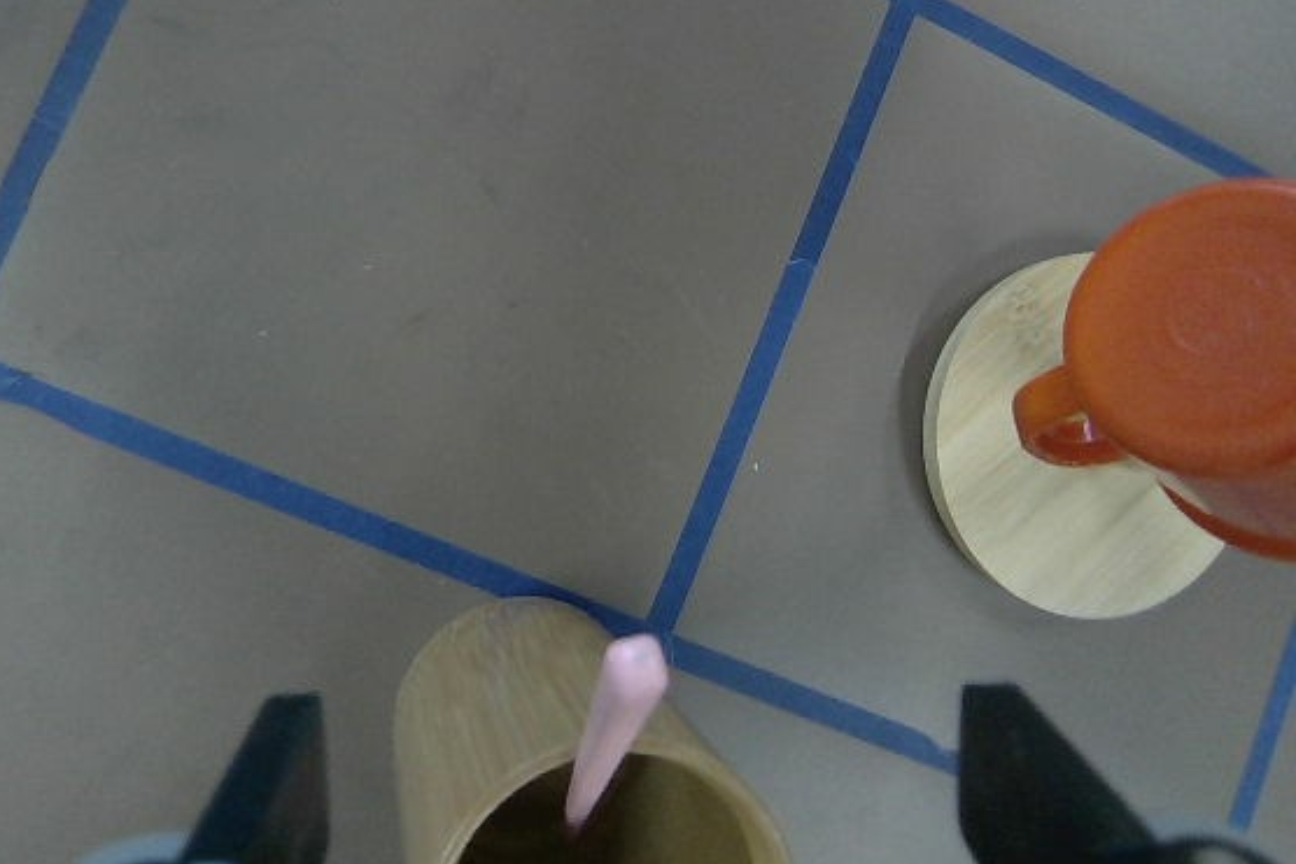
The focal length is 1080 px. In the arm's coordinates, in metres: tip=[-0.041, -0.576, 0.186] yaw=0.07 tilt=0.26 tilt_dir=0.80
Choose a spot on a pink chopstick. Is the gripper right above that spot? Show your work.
Pink chopstick: at (602, 730)
Where the gripper would land: (633, 720)
Offset right in the picture ≈ -0.003 m
Offset up in the picture ≈ -0.004 m
Picture right, in the arm's axes = (cos(yaw), sin(yaw)) = (cos(0.07), sin(0.07)) = (0.998, 0.070)
Picture up, in the arm's axes = (-sin(yaw), cos(yaw)) = (-0.070, 0.998)
Move = offset right × picture right + offset up × picture up = -0.003 × (0.998, 0.070) + (-0.004) × (-0.070, 0.998) = (-0.003, -0.004) m
Target = tip + move = (-0.041, -0.576) + (-0.003, -0.004) = (-0.044, -0.580) m
Length of the move = √((-0.003)² + (-0.004)²) = 0.005 m
Lined up (within 0.02 m)? 0.005 < 0.02, so yes
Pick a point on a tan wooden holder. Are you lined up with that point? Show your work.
Tan wooden holder: at (469, 723)
Where the gripper would land: (633, 720)
Offset right in the picture ≈ -0.014 m
Offset up in the picture ≈ -0.029 m
Picture right, in the arm's axes = (cos(yaw), sin(yaw)) = (cos(0.07), sin(0.07)) = (0.998, 0.070)
Picture up, in the arm's axes = (-sin(yaw), cos(yaw)) = (-0.070, 0.998)
Move = offset right × picture right + offset up × picture up = -0.014 × (0.998, 0.070) + (-0.029) × (-0.070, 0.998) = (-0.012, -0.030) m
Target = tip + move = (-0.041, -0.576) + (-0.012, -0.030) = (-0.053, -0.606) m
Length of the move = √((-0.012)² + (-0.030)²) = 0.032 m
Lined up (within 0.02 m)? 0.032 ≥ 0.02, so no
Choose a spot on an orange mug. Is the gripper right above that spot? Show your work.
Orange mug: at (1201, 327)
Where the gripper would land: (633, 720)
Offset right in the picture ≈ 0.135 m
Offset up in the picture ≈ 0.062 m
Picture right, in the arm's axes = (cos(yaw), sin(yaw)) = (cos(0.07), sin(0.07)) = (0.998, 0.070)
Picture up, in the arm's axes = (-sin(yaw), cos(yaw)) = (-0.070, 0.998)
Move = offset right × picture right + offset up × picture up = 0.135 × (0.998, 0.070) + 0.062 × (-0.070, 0.998) = (0.130, 0.071) m
Target = tip + move = (-0.041, -0.576) + (0.130, 0.071) = (0.089, -0.505) m
Length of the move = √(0.130² + 0.071²) = 0.148 m
Lined up (within 0.02 m)? 0.148 ≥ 0.02, so no
